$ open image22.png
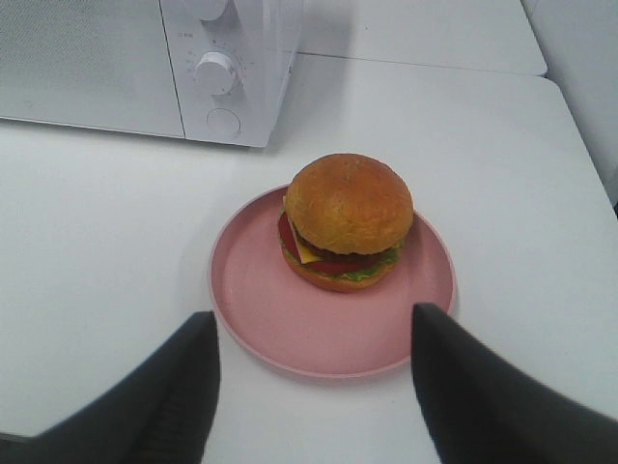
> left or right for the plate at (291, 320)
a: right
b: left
b
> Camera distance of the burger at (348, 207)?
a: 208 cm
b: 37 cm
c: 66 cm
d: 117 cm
b
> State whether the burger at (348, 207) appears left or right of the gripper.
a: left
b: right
b
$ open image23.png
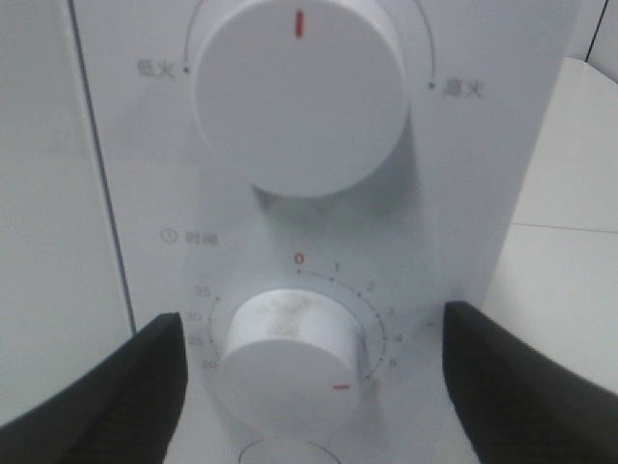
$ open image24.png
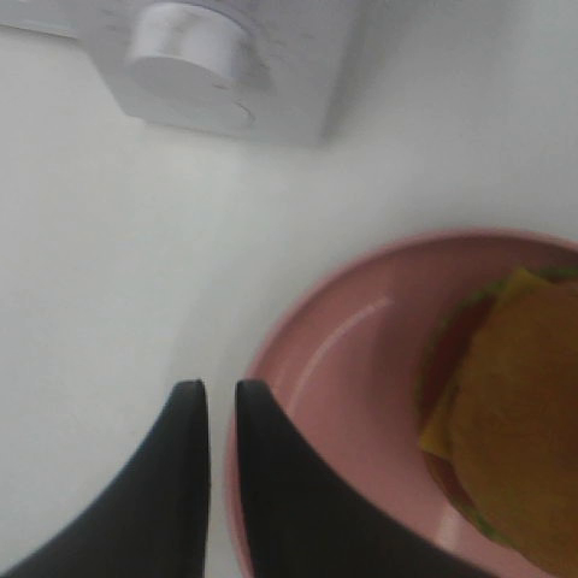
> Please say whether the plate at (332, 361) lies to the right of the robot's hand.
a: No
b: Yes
b
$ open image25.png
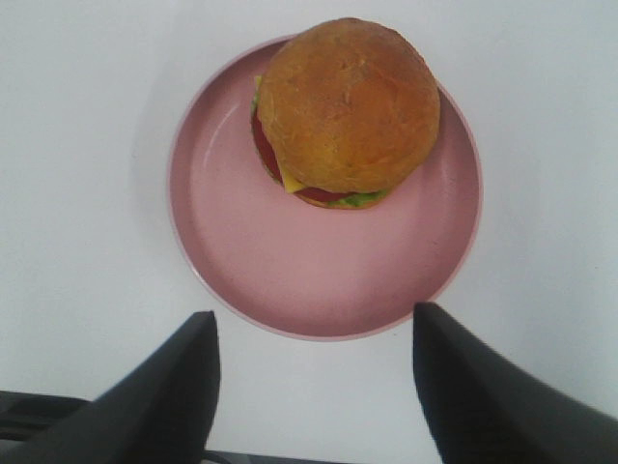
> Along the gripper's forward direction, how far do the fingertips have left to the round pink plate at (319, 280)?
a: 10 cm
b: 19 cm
b
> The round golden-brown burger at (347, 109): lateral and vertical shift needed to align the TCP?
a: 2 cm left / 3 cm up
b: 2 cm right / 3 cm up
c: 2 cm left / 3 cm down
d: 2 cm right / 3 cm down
b
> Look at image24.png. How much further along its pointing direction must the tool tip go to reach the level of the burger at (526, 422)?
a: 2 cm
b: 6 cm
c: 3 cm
b
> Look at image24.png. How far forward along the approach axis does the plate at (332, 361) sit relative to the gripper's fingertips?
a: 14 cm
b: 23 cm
a
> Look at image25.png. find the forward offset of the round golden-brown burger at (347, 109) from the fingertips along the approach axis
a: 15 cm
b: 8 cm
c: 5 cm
a
